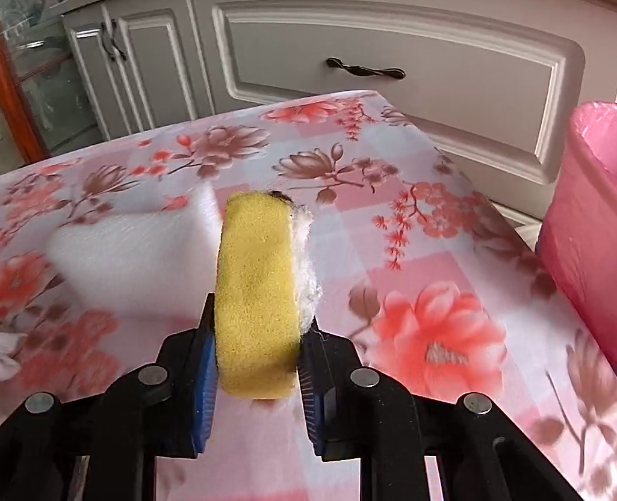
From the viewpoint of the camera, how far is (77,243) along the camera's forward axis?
169 millimetres

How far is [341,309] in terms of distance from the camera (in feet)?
0.66

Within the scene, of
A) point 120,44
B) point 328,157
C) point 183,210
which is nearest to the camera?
point 183,210

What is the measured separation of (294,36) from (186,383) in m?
0.58

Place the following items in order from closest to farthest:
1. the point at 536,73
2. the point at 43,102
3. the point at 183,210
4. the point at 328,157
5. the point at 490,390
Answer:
the point at 490,390 < the point at 183,210 < the point at 328,157 < the point at 536,73 < the point at 43,102

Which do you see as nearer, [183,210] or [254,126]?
[183,210]

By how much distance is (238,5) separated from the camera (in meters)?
0.54

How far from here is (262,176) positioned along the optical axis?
294 mm

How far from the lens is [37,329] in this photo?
19.0cm

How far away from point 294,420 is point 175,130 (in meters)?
0.33

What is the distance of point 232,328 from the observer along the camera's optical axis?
10.0 centimetres

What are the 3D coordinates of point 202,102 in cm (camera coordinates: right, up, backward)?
(-23.7, 33.8, -77.6)

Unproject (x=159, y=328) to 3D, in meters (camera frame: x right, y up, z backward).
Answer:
(-0.082, -0.045, -0.193)

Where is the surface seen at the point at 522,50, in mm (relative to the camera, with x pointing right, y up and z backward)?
(271, 229, -347)

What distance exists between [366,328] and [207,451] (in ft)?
0.33

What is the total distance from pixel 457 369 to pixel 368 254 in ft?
0.30

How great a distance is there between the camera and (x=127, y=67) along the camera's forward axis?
2.801ft

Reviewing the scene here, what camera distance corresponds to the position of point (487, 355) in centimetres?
17.1

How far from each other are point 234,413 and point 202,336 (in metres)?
0.08

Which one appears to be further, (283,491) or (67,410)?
(283,491)

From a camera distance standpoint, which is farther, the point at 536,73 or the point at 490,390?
the point at 536,73

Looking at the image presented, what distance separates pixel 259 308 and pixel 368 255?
5.36 inches

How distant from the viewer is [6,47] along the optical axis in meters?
0.87
